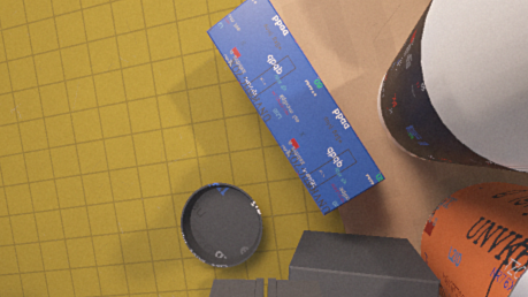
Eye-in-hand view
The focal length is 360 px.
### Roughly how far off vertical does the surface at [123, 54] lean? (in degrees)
90 deg

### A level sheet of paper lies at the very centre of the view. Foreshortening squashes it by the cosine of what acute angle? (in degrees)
12 deg

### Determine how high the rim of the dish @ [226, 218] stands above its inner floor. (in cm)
0.7cm

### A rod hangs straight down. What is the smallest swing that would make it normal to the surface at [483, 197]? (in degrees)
90 deg

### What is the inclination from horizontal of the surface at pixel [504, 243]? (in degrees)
90 deg

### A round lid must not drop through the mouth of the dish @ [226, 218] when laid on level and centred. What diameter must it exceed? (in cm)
5.1cm

